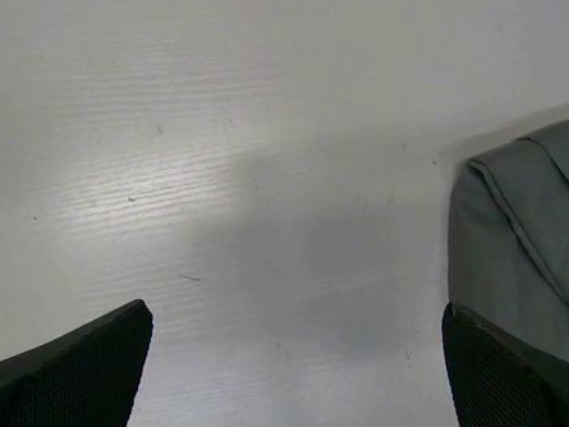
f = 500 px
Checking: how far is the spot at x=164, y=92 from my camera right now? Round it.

29 centimetres.

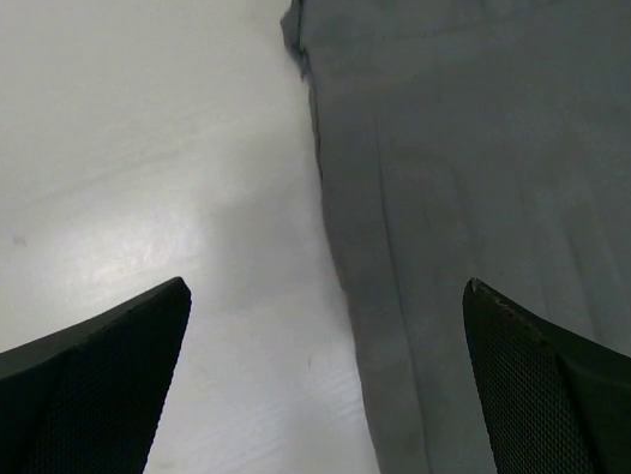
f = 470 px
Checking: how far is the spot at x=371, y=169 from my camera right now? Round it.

31 centimetres.

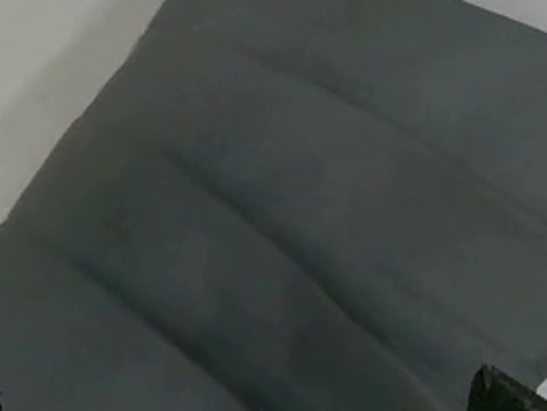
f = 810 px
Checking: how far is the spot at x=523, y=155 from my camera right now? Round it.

30 centimetres.

